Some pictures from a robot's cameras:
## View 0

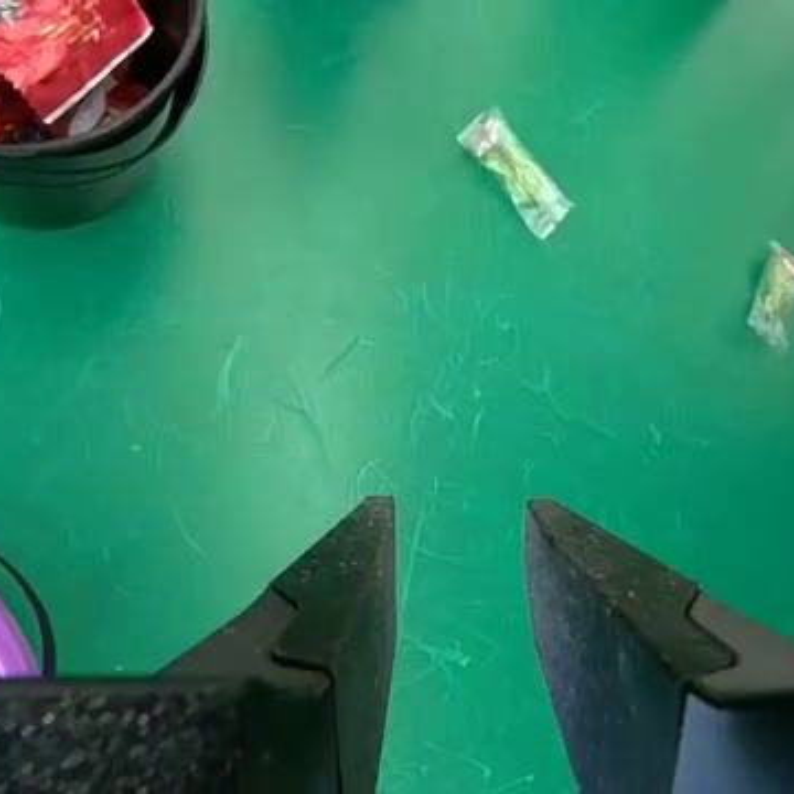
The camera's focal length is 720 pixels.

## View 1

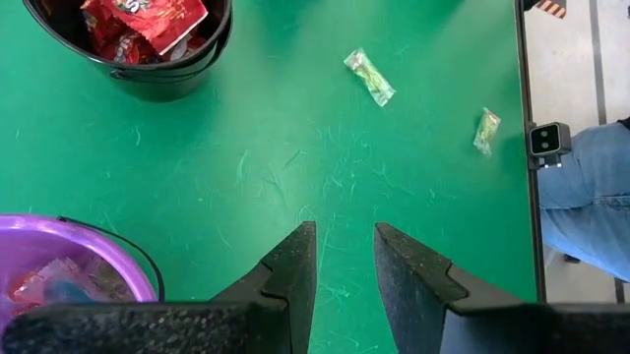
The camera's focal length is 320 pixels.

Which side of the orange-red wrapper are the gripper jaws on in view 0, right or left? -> right
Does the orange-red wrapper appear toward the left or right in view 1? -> left
